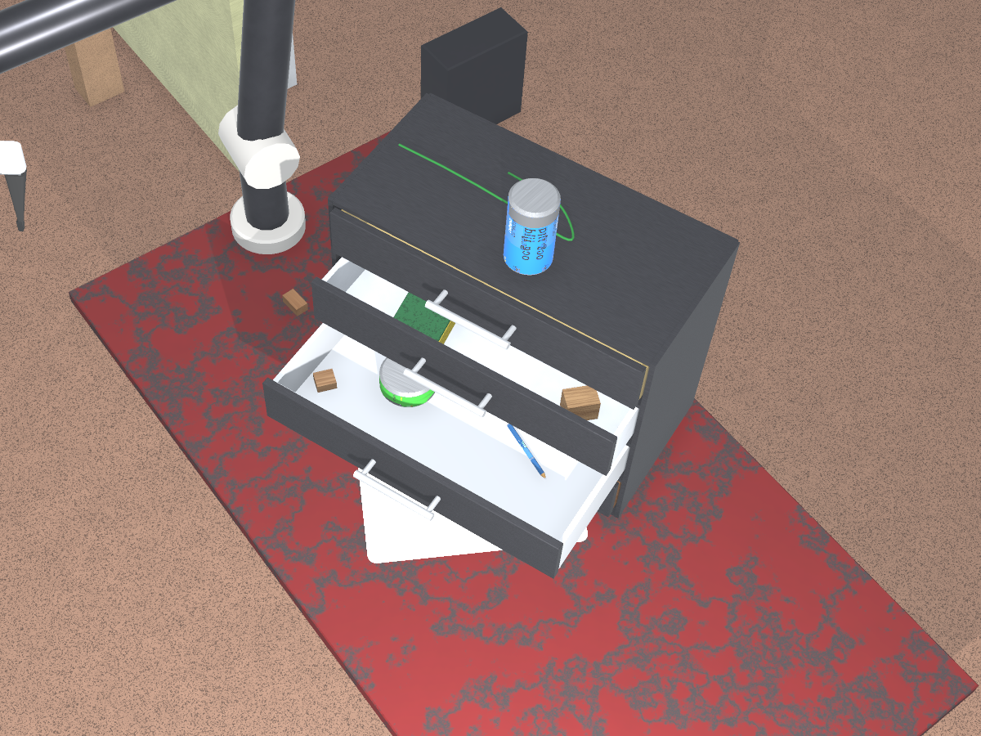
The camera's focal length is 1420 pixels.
<question>Please tell me the depth of the pencil @ [526, 450] as seen from the camera. [meters]</question>
<answer>2.04 metres.</answer>
<question>If you measured from the camera, would the spot at pixel [656, 73] or the spot at pixel [571, 278] be closer?</question>
<answer>The spot at pixel [571, 278].</answer>
<question>Depth to the can @ [531, 226], please. [meters]</question>
<answer>1.79 metres.</answer>
<question>I'd like the distance from the camera to the block @ [581, 401]. [meters]</question>
<answer>1.94 metres.</answer>
<question>Is the spot at pixel [539, 141] nearer the camera than the spot at pixel [633, 258], or is it the reverse?</question>
<answer>The spot at pixel [633, 258].</answer>
